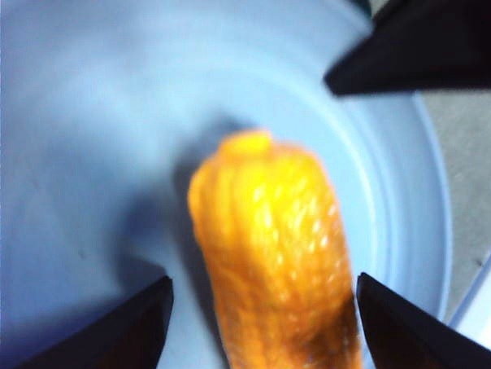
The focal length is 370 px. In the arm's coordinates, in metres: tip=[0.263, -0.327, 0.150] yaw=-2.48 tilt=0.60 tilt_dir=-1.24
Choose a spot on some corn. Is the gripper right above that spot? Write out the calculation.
Corn: pixel (275, 261)
Going straight down, the gripper lands at: (269, 284)
Offset right in the image: about -0.002 m
Offset up in the image: about 0.008 m
Image right, in the arm's axes = (cos(yaw), sin(yaw)) = (cos(-2.48), sin(-2.48)) = (-0.789, -0.614)
Image up, in the arm's axes = (-sin(yaw), cos(yaw)) = (0.614, -0.789)
Move = offset right * image right + offset up * image up = -0.002 * (-0.789, -0.614) + 0.008 * (0.614, -0.789) = (0.006, -0.005) m
Goal = tip + move = (0.263, -0.327) + (0.006, -0.005) = (0.269, -0.332) m
Distance to move = sqrt(0.006^2 + (-0.005)^2) = 0.008 m
Lined up (within 0.02 m)? 0.008 < 0.02, so yes
